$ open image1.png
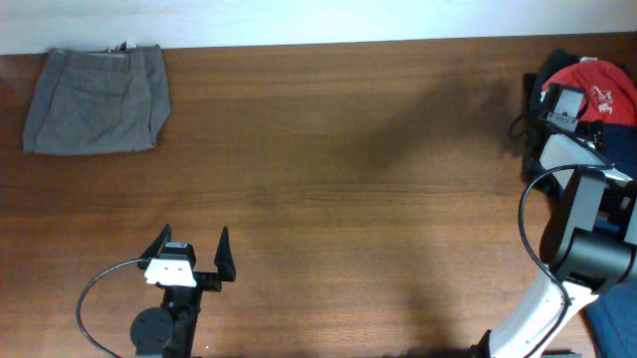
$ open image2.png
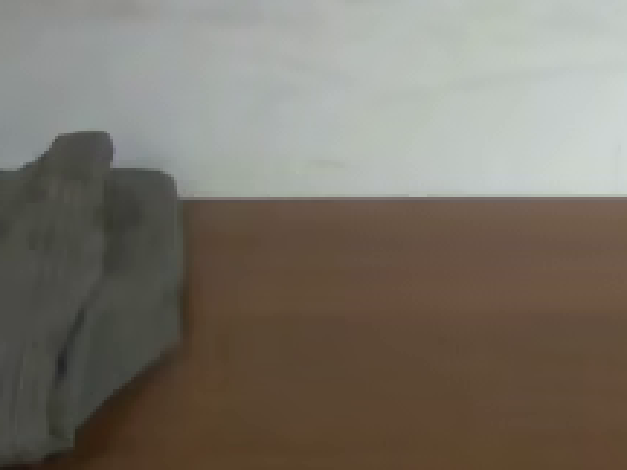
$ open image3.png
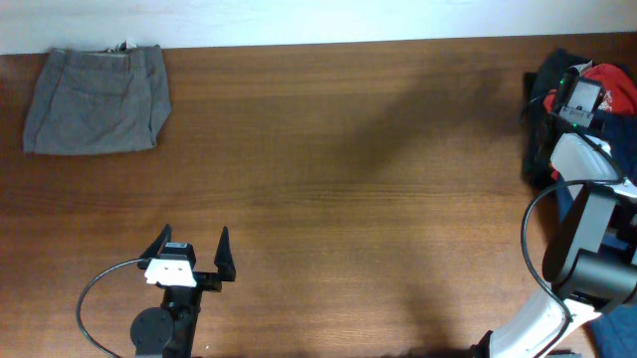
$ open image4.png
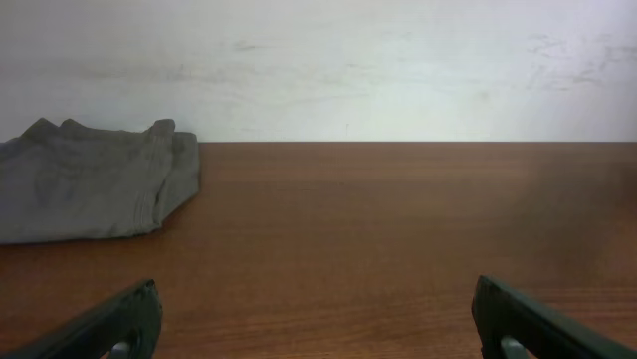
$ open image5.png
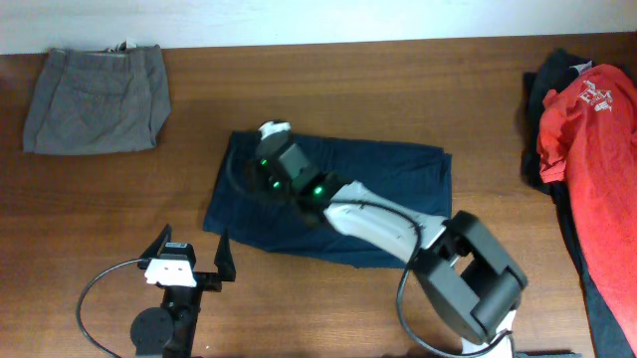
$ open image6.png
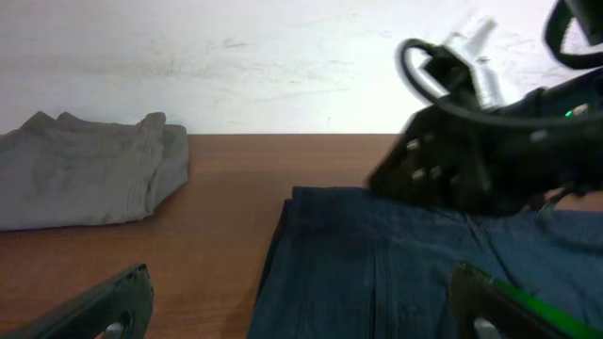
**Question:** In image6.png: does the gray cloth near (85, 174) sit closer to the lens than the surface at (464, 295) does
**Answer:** no

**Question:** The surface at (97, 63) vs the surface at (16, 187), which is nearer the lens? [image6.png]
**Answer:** the surface at (16, 187)

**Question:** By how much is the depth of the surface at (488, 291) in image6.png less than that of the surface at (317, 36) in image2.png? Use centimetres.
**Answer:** 52 centimetres

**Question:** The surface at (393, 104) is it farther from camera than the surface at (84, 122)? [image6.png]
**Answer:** yes

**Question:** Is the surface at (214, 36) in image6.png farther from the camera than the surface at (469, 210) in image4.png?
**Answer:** yes

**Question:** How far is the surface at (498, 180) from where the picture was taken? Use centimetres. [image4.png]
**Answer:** about 54 centimetres

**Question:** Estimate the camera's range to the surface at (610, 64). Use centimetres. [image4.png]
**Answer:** about 63 centimetres

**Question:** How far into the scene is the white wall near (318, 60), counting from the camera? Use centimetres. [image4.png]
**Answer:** about 56 centimetres

